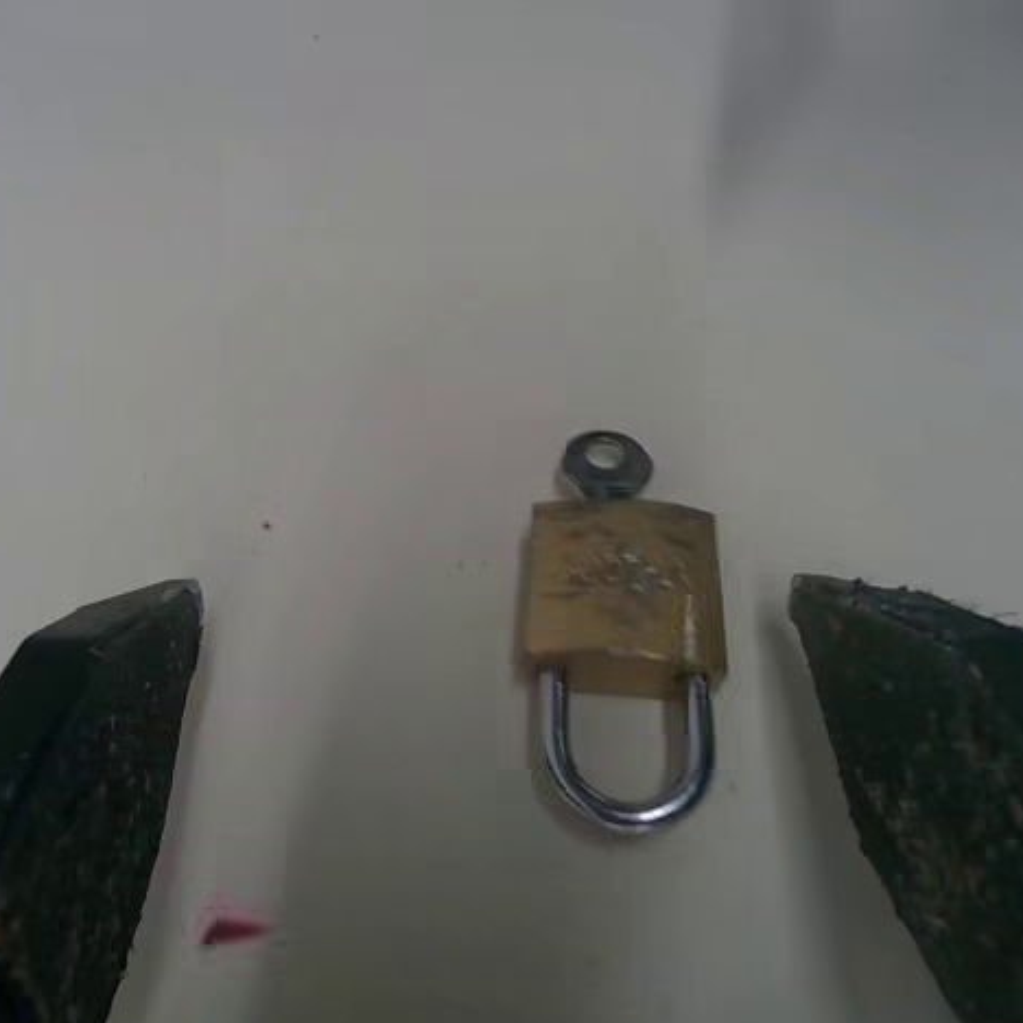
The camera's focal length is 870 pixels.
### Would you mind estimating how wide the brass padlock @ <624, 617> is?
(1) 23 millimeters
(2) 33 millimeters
(1) 23 millimeters

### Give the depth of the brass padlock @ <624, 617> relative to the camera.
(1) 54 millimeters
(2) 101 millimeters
(2) 101 millimeters

